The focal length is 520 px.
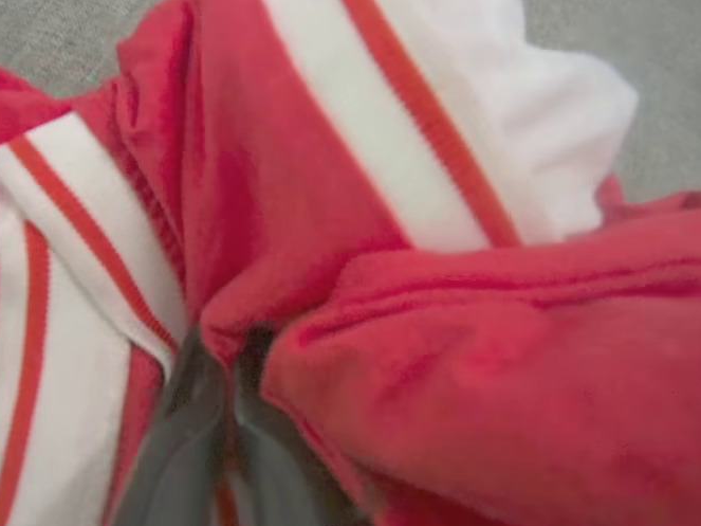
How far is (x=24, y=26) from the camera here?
114mm

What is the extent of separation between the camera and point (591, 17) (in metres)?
0.20

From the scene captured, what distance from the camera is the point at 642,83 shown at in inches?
7.66

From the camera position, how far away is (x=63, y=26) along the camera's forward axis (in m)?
0.12

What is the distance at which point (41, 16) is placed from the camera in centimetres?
11.7
